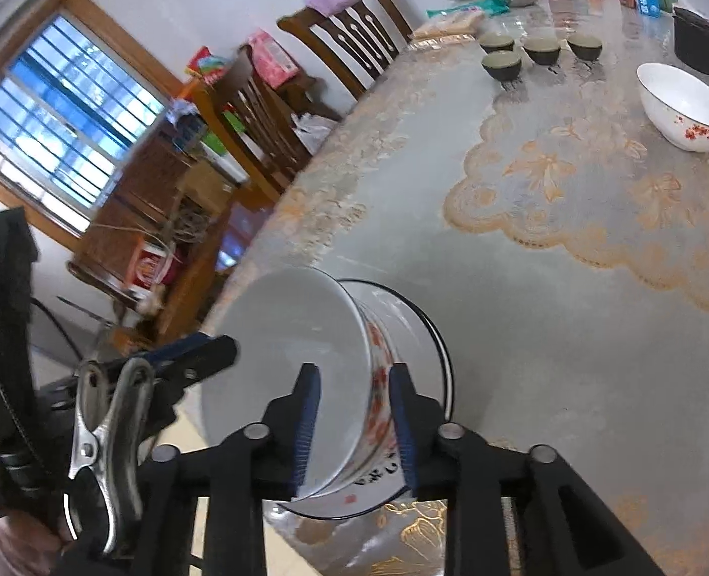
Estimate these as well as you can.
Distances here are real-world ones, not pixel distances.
Operator: The spot at column 281, row 435 and the spot at column 170, row 185: distance? A rough figure will do.
Robot: 204 centimetres
Operator: Report the depth value at the spot at column 385, row 104. A rough figure will do.
Robot: 43 centimetres
Operator: How much distance lies between the spot at column 321, row 285 and the spot at column 385, row 104, point to point? A rough figure will do.
Robot: 41 centimetres
Operator: Range to the spot at column 321, row 285? A rough figure will do.
Robot: 15 centimetres
